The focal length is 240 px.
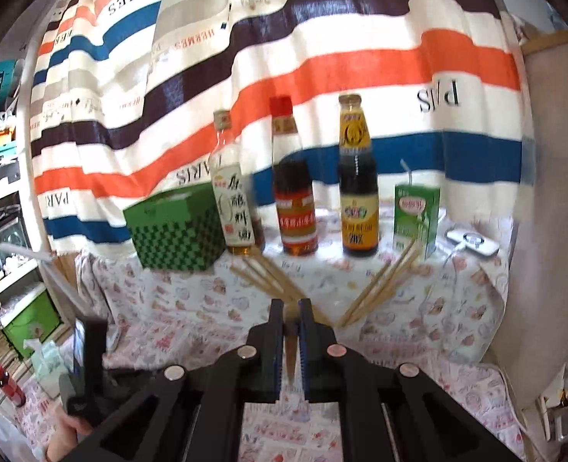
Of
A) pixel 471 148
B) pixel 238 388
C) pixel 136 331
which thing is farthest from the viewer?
pixel 136 331

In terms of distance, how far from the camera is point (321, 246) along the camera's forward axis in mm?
407

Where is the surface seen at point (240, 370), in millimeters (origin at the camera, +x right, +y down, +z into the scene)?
(-15, 47, 68)

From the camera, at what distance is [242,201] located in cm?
37.6

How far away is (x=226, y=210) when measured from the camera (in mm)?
389

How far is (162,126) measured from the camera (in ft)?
1.218

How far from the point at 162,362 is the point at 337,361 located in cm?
42.6

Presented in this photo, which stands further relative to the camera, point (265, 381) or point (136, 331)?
point (136, 331)

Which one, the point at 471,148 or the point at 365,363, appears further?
the point at 471,148

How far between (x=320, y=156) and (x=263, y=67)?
181 mm

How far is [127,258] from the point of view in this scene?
0.483 m

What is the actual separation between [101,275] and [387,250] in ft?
2.350

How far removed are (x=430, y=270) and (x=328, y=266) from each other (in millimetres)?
164

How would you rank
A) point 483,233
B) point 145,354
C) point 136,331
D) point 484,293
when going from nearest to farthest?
point 484,293
point 483,233
point 145,354
point 136,331

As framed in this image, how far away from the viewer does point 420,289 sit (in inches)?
12.70

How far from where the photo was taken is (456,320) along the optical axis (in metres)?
0.302

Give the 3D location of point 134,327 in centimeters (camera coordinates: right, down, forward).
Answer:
(-38.4, 23.8, 47.4)

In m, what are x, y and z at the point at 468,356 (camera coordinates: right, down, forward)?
(0.378, 0.251, 0.320)

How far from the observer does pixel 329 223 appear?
1.460ft

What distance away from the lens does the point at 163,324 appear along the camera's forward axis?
0.466 meters

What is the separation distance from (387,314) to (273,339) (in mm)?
339

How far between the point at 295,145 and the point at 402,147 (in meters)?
0.166
